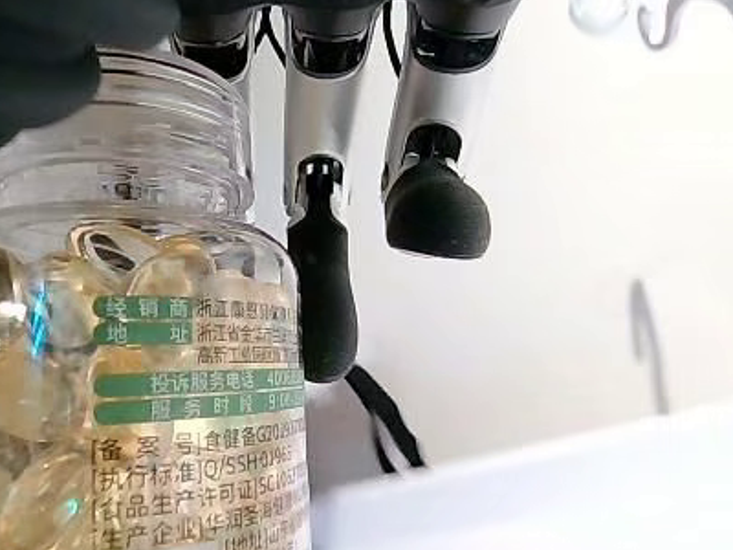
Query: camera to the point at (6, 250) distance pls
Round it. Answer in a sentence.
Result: I'd say 3 inches.
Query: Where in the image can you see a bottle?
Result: (105, 486)
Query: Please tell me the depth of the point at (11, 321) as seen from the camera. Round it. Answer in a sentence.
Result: The camera is 3 inches from the point at (11, 321).
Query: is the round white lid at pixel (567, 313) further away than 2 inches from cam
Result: I can't spot any round white lid.
